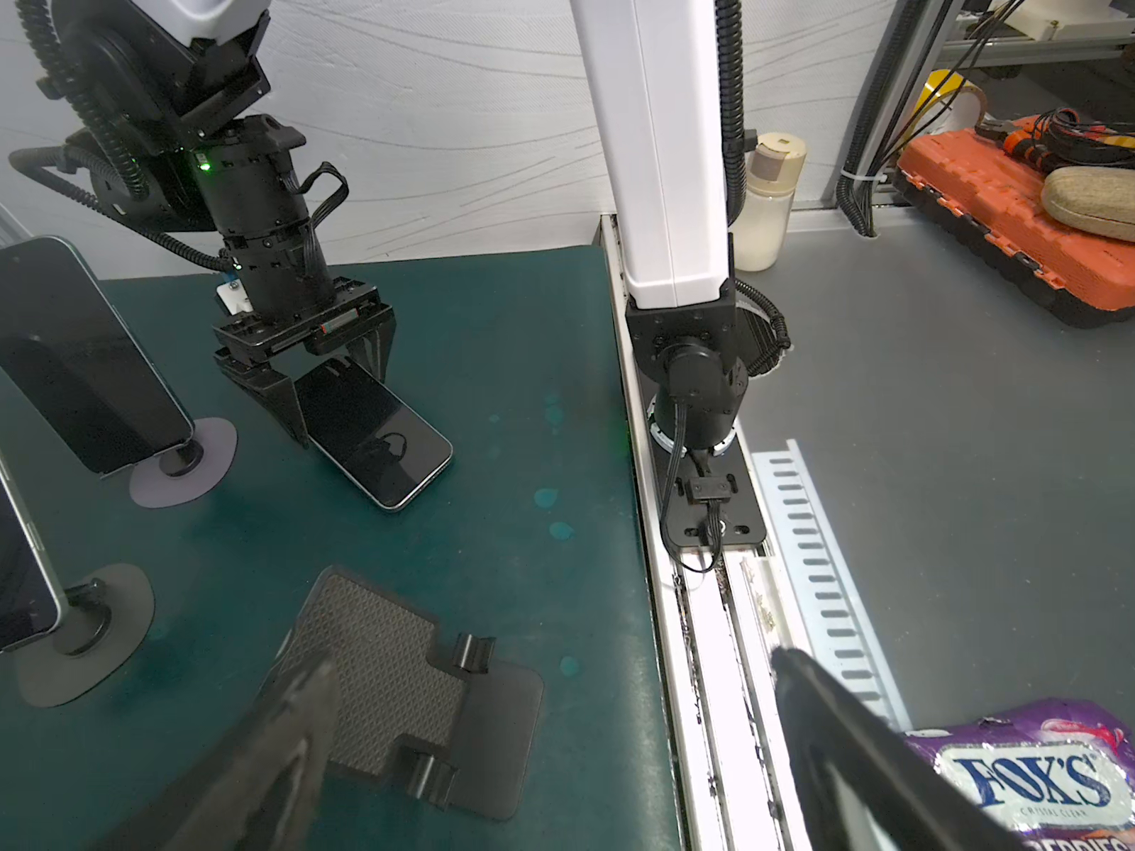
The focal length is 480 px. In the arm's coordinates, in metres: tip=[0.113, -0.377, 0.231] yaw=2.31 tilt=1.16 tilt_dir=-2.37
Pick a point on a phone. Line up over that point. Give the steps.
Phone: at (25, 296)
Going straight down, the gripper lands at: (579, 779)
Gap right in the image ≈ -0.331 m
Gap up in the image ≈ 0.215 m
Image right, in the arm's axes = (cos(yaw), sin(yaw)) = (cos(2.31), sin(2.31)) = (-0.674, 0.739)
Image up, in the arm's axes = (-sin(yaw), cos(yaw)) = (-0.739, -0.674)
Move = gap right · image right + gap up · image up = -0.331 · (-0.674, 0.739) + 0.215 · (-0.739, -0.674) = (0.064, -0.390) m
New position = tip + move = (0.113, -0.377) + (0.064, -0.390) = (0.177, -0.767) m
Distance to move = √(0.064² + (-0.390)²) = 0.395 m
Lined up before the move (within 0.02 m)? 0.395 ≥ 0.02, so no
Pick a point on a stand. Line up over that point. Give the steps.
Stand: at (63, 663)
Going straight down, the gripper lands at: (579, 779)
Gap right in the image ≈ -0.338 m
Gap up in the image ≈ 0.058 m
Image right, in the arm's axes = (cos(yaw), sin(yaw)) = (cos(2.31), sin(2.31)) = (-0.674, 0.739)
Image up, in the arm's axes = (-sin(yaw), cos(yaw)) = (-0.739, -0.674)
Move = gap right · image right + gap up · image up = -0.338 · (-0.674, 0.739) + 0.058 · (-0.739, -0.674) = (0.185, -0.289) m
New position = tip + move = (0.113, -0.377) + (0.185, -0.289) = (0.298, -0.666) m
Distance to move = √(0.185² + (-0.289)²) = 0.343 m
Lined up before the move (within 0.02 m)? 0.343 ≥ 0.02, so no
